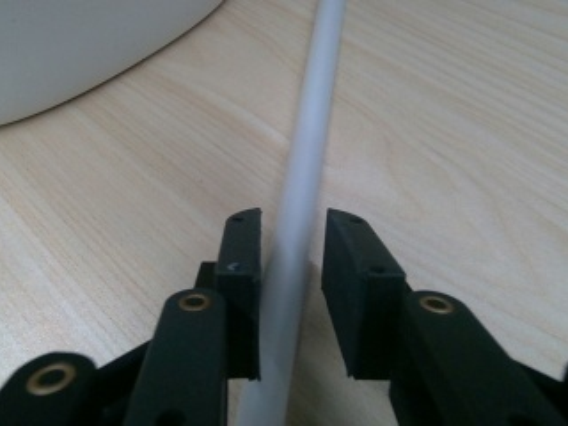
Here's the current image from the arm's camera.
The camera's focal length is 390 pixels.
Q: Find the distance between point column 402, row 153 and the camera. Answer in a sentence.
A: Point column 402, row 153 sits about 0.138 m away.
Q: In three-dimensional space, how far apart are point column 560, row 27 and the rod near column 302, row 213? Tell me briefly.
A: Looks like 0.163 m.
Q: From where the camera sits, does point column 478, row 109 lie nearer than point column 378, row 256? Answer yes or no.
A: No.
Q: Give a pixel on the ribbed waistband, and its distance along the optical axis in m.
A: The camera can't see the ribbed waistband from here.
